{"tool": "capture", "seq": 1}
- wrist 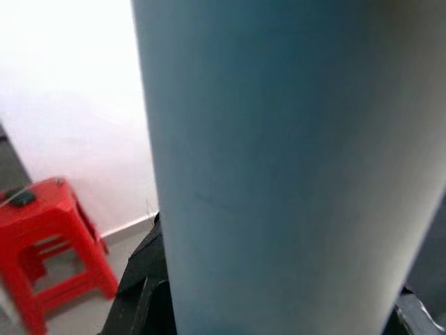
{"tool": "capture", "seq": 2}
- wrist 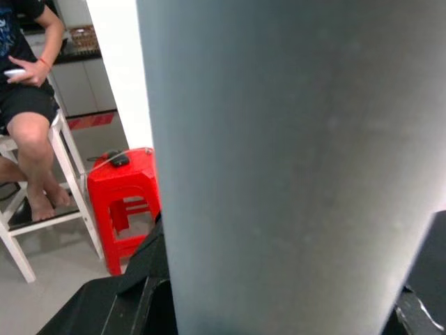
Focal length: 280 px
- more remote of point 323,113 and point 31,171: point 31,171
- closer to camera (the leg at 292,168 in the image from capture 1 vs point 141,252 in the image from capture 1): leg at 292,168 in the image from capture 1
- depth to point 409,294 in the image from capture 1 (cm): 6.6
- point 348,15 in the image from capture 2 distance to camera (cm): 3.7
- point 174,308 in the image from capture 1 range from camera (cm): 6.4
